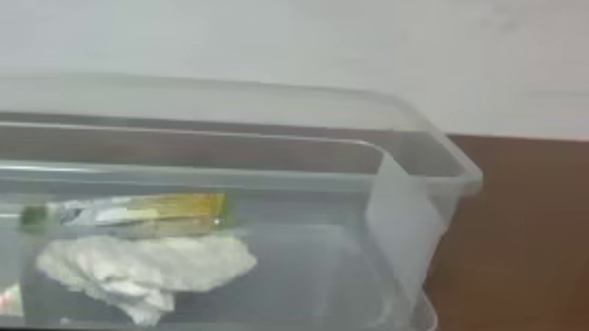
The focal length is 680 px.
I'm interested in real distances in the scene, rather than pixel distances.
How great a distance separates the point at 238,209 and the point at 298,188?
0.122 feet

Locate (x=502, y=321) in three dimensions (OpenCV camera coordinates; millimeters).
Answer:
(125, 96, 430)

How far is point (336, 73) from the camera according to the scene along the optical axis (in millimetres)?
629

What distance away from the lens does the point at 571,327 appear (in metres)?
0.440

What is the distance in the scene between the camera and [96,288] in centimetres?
35.4

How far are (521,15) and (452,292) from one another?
0.305 m

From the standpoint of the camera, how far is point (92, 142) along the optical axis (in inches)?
15.80

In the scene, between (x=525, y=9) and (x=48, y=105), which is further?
(x=525, y=9)

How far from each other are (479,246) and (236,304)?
20.9 cm

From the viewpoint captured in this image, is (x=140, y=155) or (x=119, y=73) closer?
(x=140, y=155)

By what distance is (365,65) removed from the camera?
2.073 ft

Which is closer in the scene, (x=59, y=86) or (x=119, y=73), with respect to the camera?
(x=59, y=86)

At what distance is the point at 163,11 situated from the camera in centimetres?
56.3

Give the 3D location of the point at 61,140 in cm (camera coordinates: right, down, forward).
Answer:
(-14.1, -1.5, 39.5)

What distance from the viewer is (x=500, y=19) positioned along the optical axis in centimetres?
64.2

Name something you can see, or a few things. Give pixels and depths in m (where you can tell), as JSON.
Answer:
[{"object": "wrapper", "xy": [132, 213], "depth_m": 0.376}, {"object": "clear tub", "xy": [150, 115]}, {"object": "napkin", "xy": [142, 269], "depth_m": 0.358}]

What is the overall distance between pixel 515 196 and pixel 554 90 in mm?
150

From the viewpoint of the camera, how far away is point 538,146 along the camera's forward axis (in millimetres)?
710
